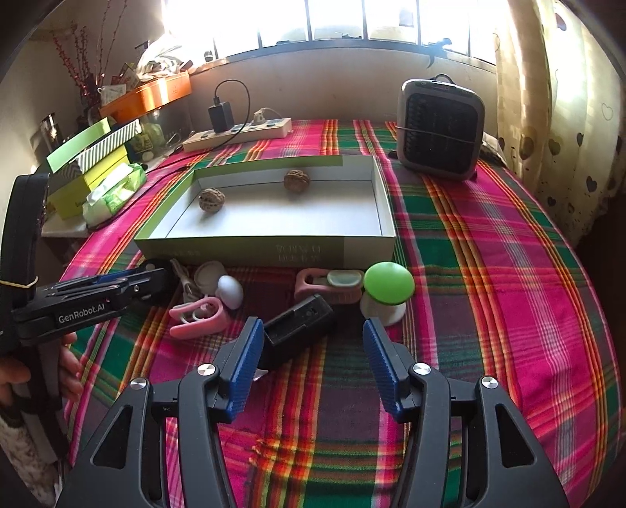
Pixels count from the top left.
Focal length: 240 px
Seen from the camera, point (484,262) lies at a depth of 182 mm.
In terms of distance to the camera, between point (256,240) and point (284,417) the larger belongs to point (256,240).
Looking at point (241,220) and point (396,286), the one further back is point (241,220).
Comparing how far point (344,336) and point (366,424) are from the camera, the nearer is point (366,424).
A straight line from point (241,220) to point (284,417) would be 195 mm long.
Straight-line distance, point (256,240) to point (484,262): 203 mm.
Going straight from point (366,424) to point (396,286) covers 86 mm.
